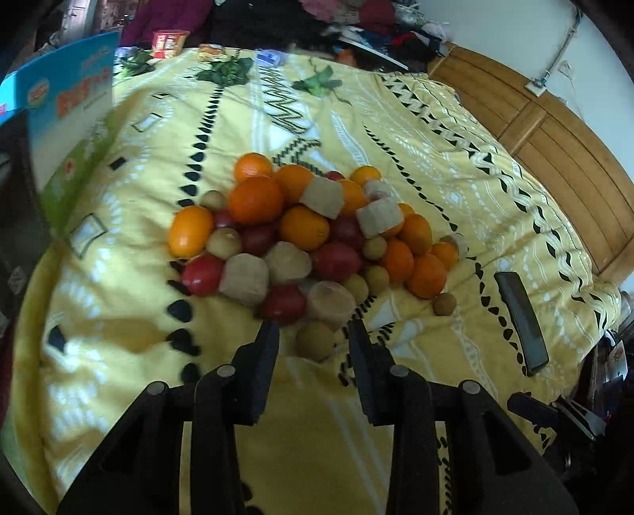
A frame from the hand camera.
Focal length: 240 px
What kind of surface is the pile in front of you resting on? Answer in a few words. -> A yellow patterned bedspread
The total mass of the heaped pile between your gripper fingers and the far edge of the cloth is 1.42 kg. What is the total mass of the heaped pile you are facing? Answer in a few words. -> 1.42 kg
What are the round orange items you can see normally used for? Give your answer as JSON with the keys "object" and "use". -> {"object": "orange fruit", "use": "eating"}
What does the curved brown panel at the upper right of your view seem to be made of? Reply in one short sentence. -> It seems to be made of wood.
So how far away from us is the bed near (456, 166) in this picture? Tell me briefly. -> The depth is 46.5 cm.
